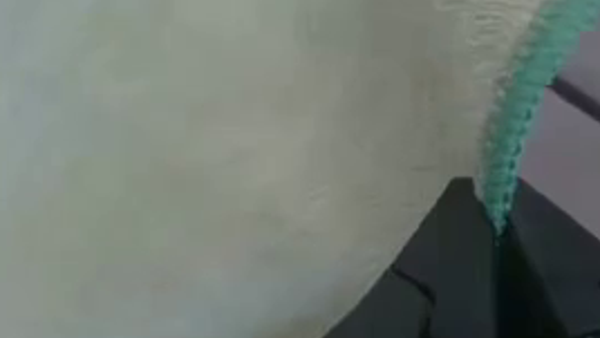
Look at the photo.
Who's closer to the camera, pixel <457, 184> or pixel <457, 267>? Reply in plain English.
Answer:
It's pixel <457, 267>.
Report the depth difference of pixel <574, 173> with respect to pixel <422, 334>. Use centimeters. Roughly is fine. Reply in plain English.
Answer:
It's 169 cm deeper.
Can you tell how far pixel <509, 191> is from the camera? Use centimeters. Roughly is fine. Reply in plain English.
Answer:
10 cm, roughly.
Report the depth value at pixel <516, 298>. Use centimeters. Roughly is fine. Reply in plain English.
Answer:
Depth: 8 cm.
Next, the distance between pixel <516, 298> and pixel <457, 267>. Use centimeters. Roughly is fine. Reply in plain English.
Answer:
About 1 cm apart.
